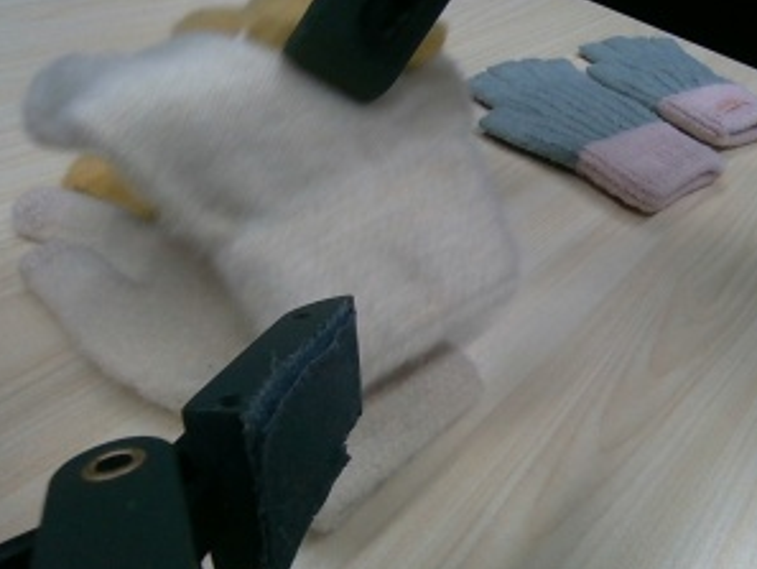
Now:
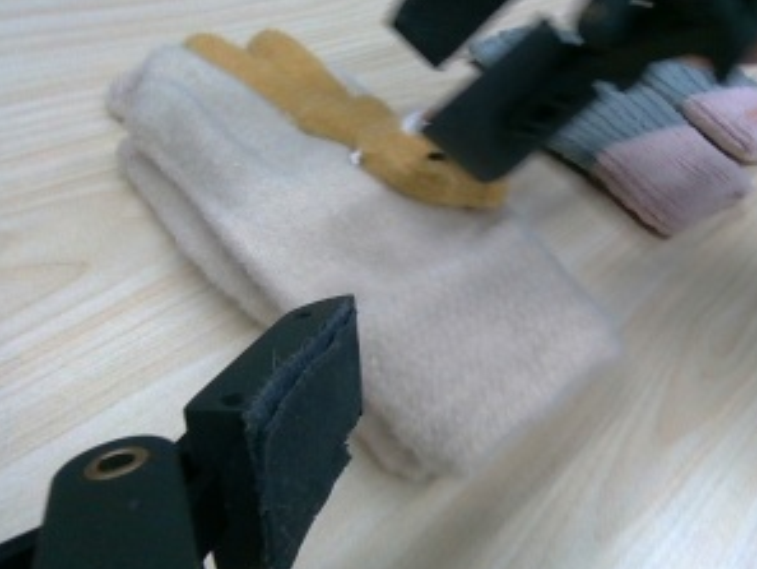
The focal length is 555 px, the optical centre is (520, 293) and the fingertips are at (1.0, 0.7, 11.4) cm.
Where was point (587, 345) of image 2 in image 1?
[582, 304]
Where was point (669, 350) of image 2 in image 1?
[657, 304]
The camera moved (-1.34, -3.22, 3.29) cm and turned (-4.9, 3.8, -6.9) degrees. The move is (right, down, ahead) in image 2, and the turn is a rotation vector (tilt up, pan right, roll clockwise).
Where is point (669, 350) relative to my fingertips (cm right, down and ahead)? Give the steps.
Match in image 1: (657, 304)
Lens distortion: small
With the camera's turn undone = (657, 304) rotated by (4.9, -3.8, 6.9) degrees = (619, 271)
Shift in y = 271 − 350 = -79 px
Pixels from centre = 271 − 293 = -22 px
Depth = (focal length × move down − pixels from centre × move ahead) / shift = (555 × (-3.22) − (-22) × 3.29) / (-79) = (-1787.1 − (-72.38)) / (-79) = -1714.72 / (-79) = 21.7 cm
Right of the camera = (x − centre x) × depth / focal length = (669 − 520) × 21.7 / 555 = 5.8 cm
Down from the camera = (y − centre y) × depth / focal length = (350 − 293) × 21.7 / 555 = 2.2 cm
From the fingertips = (right, down, depth) − fingertips = (5.8, 2.2, 21.7) − (1.0, 0.7, 11.4) = (4.8, 1.5, 10.3) cm
Between the fingers? no
